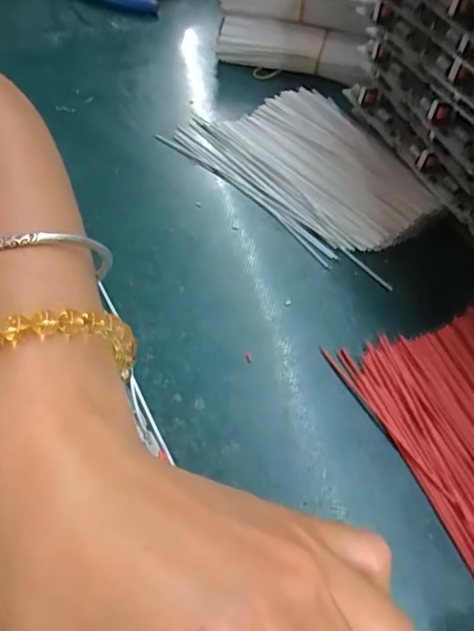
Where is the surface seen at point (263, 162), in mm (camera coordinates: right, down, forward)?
(17, -97, 317)

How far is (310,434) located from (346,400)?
0.02 metres

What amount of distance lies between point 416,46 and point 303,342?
0.569 ft

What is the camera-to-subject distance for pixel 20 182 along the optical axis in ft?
0.68

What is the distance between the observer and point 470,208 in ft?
0.89

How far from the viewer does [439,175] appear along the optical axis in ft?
0.96

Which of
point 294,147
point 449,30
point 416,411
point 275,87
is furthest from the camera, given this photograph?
point 275,87

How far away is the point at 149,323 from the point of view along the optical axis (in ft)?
0.78

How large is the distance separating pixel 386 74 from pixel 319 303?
161 millimetres

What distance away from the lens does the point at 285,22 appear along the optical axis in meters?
0.37

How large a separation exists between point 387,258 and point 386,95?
12.2 cm

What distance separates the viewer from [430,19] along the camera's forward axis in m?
0.25

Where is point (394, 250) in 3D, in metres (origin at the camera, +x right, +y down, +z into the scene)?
(0.086, -0.035, 0.273)

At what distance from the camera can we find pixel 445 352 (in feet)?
0.74

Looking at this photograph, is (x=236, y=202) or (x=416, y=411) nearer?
(x=416, y=411)

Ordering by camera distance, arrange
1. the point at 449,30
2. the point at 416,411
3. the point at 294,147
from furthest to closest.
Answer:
the point at 294,147 > the point at 449,30 > the point at 416,411

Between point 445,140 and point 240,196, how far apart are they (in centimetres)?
11.7

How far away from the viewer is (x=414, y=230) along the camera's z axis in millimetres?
275

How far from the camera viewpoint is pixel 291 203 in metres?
0.30

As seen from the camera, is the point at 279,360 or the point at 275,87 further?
the point at 275,87

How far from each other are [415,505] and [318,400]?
0.06 metres

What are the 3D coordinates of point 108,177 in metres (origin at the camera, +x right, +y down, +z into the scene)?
(-0.077, -0.083, 0.302)

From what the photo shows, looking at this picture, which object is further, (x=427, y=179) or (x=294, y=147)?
(x=294, y=147)
